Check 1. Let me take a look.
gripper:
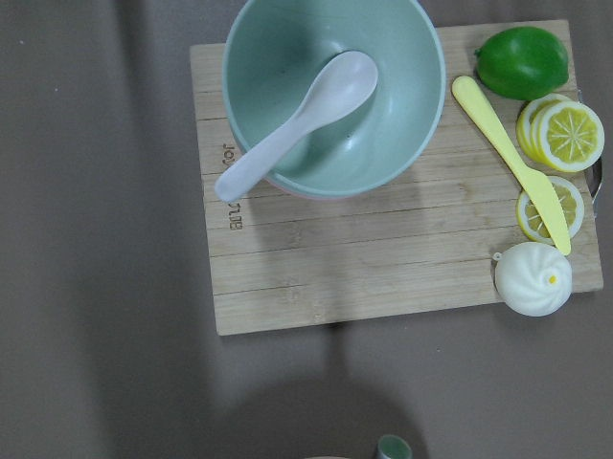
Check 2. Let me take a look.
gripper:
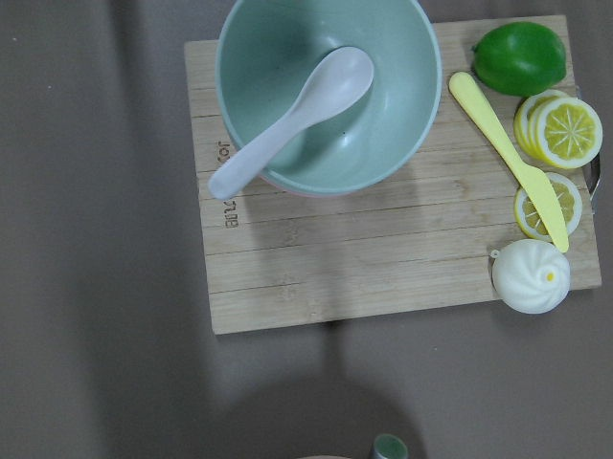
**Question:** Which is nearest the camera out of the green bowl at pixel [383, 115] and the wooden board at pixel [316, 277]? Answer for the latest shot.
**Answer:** the green bowl

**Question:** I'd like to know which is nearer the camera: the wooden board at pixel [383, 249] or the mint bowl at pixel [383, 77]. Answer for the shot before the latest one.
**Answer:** the mint bowl

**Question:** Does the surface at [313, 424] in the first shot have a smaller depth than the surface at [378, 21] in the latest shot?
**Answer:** no

